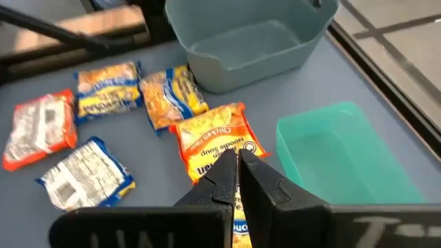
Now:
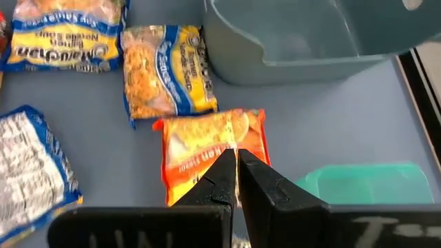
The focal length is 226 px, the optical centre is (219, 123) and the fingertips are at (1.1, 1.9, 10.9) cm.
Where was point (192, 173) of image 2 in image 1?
[199, 148]
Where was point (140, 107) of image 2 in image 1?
[159, 119]
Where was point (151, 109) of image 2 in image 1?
[166, 120]
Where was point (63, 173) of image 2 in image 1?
[120, 168]
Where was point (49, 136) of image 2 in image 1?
[108, 150]
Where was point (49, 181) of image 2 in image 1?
[113, 174]
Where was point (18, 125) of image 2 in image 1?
[90, 148]
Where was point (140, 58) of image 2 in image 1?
[153, 92]
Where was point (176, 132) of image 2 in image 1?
[184, 128]
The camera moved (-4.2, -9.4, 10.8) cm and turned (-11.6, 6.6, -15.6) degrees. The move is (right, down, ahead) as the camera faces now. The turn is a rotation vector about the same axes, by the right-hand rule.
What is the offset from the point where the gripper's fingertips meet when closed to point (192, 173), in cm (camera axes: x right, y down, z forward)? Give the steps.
Match in image 1: (199, 148)
Lens distortion: small
Without the rotation = (199, 148) rotated by (11.6, -6.6, 15.6) degrees = (173, 93)
Parallax in y = 93 - 173 = -80 px
Pixels from centre = 93 - 123 = -30 px
Depth = (focal length * move down - pixels from centre * move ahead) / parallax = (226 * (-9.4) - (-30) * 10.8) / (-80) = (-2124.4 - (-324)) / (-80) = -1800.4 / (-80) = 22.5 cm
Right of the camera = (x - centre x) * depth / focal length = (192 - 219) * 22.5 / 226 = -2.7 cm
Down from the camera = (y - centre y) * depth / focal length = (173 - 123) * 22.5 / 226 = 5.0 cm
Offset = (right, down, depth) - fingertips = (-2.7, 5.0, 22.5) - (1.1, 1.9, 10.9) = (-3.8, 3.1, 11.6) cm
Between the fingers? no
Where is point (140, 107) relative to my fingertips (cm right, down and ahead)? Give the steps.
Match in image 1: (159, 119)
Lens distortion: small
Without the rotation = (159, 119) rotated by (11.6, -6.6, 15.6) degrees = (138, 51)
Parallax in y = 51 - 107 = -56 px
Pixels from centre = 51 - 123 = -72 px
Depth = (focal length * move down - pixels from centre * move ahead) / parallax = (226 * (-9.4) - (-72) * 10.8) / (-56) = (-2124.4 - (-777.6)) / (-56) = -1346.8 / (-56) = 24.1 cm
Right of the camera = (x - centre x) * depth / focal length = (140 - 219) * 24.1 / 226 = -8.4 cm
Down from the camera = (y - centre y) * depth / focal length = (107 - 123) * 24.1 / 226 = -1.7 cm
Offset = (right, down, depth) - fingertips = (-8.4, -1.7, 24.1) - (1.1, 1.9, 10.9) = (-9.5, -3.6, 13.2) cm
Between the fingers? no
